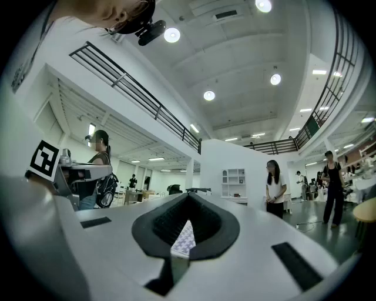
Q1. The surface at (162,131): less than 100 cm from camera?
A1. No.

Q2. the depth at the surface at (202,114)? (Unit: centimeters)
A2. I'd say 591.8 cm.

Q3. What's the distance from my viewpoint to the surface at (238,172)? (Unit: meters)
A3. 3.439 m.

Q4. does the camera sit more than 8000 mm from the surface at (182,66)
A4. No.

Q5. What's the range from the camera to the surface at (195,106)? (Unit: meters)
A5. Approximately 5.231 m.

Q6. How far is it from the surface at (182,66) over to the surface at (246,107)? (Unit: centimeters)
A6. I get 456.3 cm.

